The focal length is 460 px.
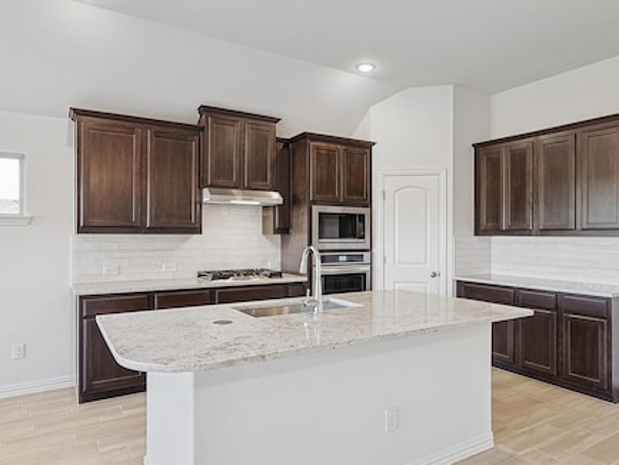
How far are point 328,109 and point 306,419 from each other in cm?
374

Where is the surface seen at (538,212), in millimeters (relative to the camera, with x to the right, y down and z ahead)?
(2301, -201, 4447)

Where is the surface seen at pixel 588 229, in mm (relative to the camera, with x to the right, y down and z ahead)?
(2542, -26, 4007)

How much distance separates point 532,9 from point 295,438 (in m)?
3.25

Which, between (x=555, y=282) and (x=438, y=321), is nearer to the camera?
(x=438, y=321)

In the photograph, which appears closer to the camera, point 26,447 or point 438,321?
point 438,321

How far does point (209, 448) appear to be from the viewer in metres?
1.97

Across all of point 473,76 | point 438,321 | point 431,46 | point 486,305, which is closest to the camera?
point 438,321

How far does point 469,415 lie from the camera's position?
284cm

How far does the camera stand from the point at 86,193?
13.4 feet

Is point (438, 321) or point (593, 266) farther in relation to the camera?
point (593, 266)

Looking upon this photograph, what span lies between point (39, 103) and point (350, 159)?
2.99 metres

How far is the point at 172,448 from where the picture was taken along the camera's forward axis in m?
2.21

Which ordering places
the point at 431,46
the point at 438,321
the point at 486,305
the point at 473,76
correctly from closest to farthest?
the point at 438,321
the point at 486,305
the point at 431,46
the point at 473,76

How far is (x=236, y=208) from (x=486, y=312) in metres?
3.12

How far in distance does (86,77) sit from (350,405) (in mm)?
3462

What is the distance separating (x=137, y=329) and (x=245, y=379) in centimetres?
63

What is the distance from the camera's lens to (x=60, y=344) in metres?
4.33

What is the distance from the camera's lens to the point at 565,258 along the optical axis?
4501 millimetres

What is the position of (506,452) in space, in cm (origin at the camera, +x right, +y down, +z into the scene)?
(126, 140, 283)

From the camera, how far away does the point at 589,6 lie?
3114 millimetres

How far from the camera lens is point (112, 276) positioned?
14.7 feet

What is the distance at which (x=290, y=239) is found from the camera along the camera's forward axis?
202 inches
